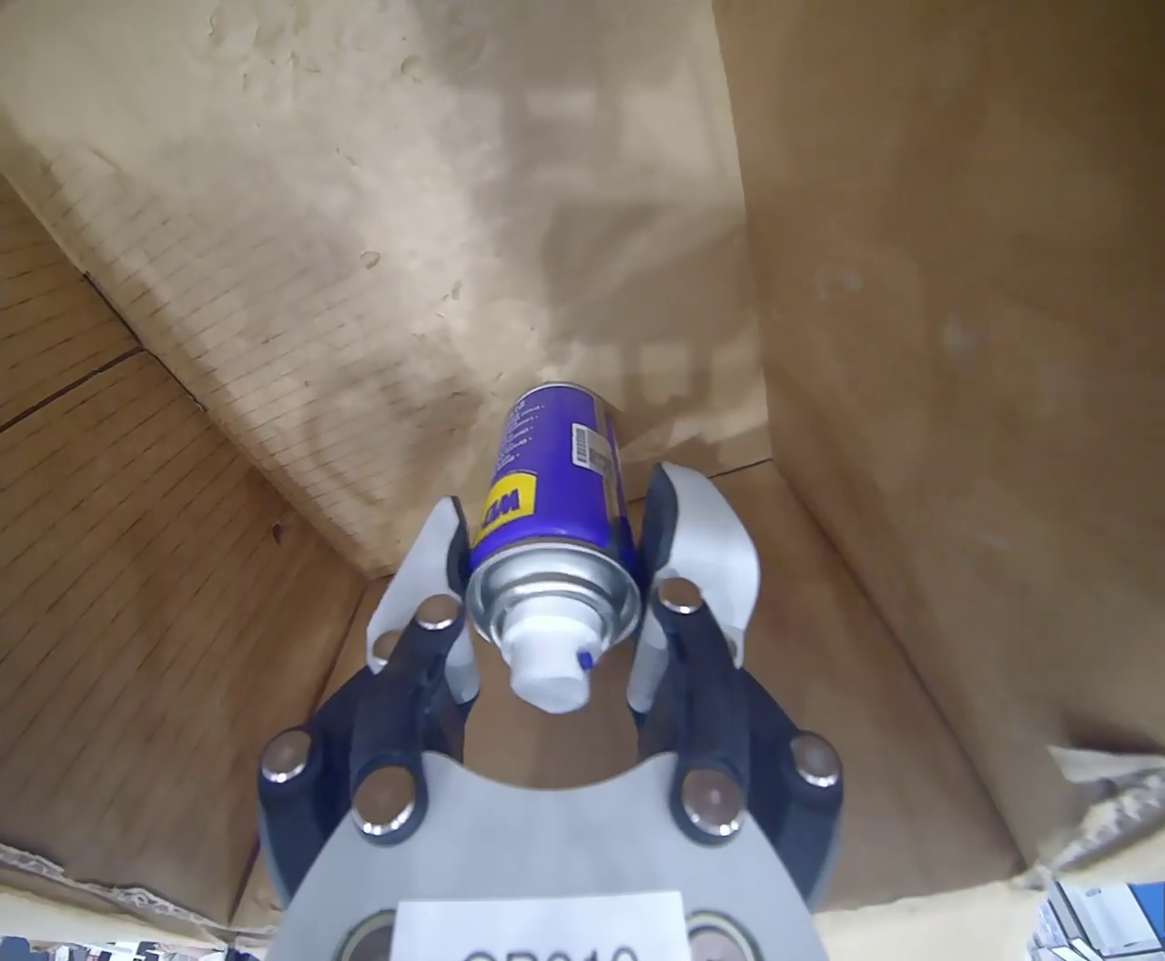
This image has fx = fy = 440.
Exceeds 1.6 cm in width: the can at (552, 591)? Yes.
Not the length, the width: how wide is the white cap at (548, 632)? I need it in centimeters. 1.8 cm.
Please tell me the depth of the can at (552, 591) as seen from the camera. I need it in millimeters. 98 mm.
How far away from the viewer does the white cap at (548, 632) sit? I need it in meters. 0.093 m.
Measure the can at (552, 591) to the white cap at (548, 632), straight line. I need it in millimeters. 8 mm.
